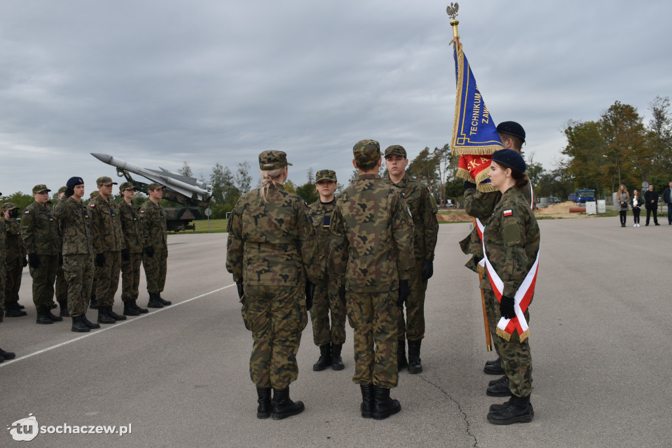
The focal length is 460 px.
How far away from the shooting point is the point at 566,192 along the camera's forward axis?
243 feet

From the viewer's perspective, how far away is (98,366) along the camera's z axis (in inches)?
191

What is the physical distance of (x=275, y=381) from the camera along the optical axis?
11.8ft

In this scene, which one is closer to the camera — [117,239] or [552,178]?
[117,239]

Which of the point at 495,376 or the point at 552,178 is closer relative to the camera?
the point at 495,376

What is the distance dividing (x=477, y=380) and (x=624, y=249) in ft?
34.9

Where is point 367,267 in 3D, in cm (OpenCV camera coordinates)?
(24, 33, 352)

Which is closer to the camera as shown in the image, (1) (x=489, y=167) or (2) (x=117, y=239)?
(1) (x=489, y=167)

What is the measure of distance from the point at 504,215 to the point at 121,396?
11.7 feet

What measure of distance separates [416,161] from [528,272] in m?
76.5

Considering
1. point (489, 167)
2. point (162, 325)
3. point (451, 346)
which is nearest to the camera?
point (489, 167)

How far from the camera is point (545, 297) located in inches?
291

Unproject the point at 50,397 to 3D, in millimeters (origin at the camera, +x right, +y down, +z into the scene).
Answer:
(-2531, 1531, 4062)

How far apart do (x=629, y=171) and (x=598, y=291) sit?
152 feet

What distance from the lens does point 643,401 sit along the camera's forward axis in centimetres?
350

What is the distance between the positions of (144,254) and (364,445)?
604 centimetres

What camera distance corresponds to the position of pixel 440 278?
9.96 meters

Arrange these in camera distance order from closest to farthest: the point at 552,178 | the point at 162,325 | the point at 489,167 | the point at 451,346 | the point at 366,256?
the point at 366,256
the point at 489,167
the point at 451,346
the point at 162,325
the point at 552,178

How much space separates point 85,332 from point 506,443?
5.65 m

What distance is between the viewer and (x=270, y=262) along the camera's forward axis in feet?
12.0

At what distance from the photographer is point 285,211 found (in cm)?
369

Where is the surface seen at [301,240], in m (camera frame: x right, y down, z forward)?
(-0.28, 0.14, 3.76)

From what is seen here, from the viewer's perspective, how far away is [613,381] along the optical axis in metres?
3.91
